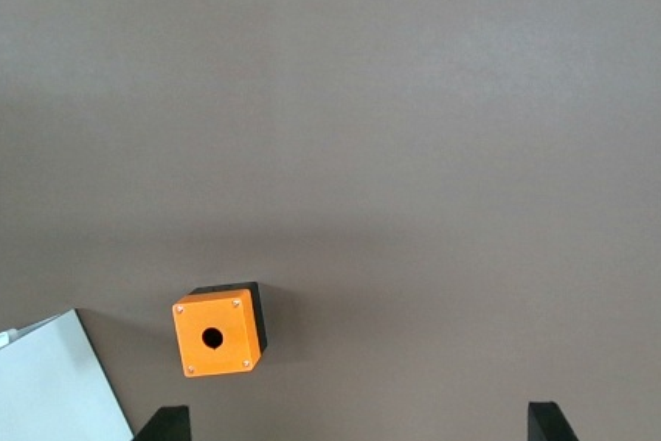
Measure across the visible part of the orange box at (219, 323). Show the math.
Real size ~ 8.6 cm
Opposite edges: (214, 287), (226, 372)
Size in the image = sqrt((226 - 214)**2 + (372 - 287)**2) = 86 px
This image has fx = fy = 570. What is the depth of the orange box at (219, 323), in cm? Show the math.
Depth = focal length * real size / size in the image = 570 * 8.6 / 86 = 57.0 cm
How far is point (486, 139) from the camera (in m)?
0.596
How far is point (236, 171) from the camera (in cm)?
61.0
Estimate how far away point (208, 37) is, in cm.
59.1
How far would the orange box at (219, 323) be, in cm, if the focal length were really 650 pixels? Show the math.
Depth = focal length * real size / size in the image = 650 * 8.6 / 86 = 65.0 cm
